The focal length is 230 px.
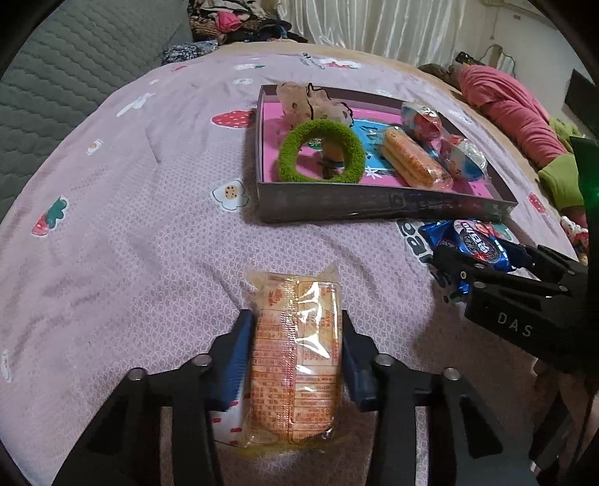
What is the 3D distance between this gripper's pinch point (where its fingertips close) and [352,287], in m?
0.039

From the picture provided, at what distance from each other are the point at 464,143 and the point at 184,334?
312 millimetres

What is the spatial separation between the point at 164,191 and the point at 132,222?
0.129 feet

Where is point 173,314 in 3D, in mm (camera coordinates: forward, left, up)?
(114, 69, -33)

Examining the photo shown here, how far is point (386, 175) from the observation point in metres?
0.206

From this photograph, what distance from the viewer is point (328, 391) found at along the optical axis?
0.273 ft

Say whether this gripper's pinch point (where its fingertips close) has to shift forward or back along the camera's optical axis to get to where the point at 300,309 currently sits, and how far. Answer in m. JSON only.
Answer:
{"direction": "back", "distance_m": 0.031}

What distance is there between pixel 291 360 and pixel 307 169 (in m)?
0.166

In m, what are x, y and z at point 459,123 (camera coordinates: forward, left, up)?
(0.346, -0.358, 0.291)

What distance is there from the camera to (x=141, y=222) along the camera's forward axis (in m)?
0.147

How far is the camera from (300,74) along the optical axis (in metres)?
0.365

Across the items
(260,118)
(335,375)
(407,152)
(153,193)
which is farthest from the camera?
(260,118)

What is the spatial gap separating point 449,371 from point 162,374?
0.107 metres

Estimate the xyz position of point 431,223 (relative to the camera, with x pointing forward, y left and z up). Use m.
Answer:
(0.177, -0.118, 0.029)

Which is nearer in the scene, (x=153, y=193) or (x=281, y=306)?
(x=281, y=306)

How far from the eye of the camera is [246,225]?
16.1cm

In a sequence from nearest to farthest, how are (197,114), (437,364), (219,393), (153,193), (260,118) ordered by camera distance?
(219,393), (437,364), (153,193), (260,118), (197,114)

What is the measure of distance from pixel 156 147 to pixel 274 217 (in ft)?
0.577

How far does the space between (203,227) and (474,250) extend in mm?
202

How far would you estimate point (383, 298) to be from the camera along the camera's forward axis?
0.447 ft

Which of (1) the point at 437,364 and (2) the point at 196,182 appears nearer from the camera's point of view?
(1) the point at 437,364

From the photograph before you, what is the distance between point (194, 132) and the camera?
225 mm

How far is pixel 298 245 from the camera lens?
0.514 feet

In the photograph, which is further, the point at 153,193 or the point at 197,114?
the point at 197,114

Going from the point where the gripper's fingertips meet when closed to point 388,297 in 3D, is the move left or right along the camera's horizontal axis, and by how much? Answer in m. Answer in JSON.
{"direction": "right", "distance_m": 0.059}

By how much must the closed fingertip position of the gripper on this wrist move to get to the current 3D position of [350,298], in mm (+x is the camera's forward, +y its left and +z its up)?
(4, -33, 9)

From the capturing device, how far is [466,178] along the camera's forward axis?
20.1cm
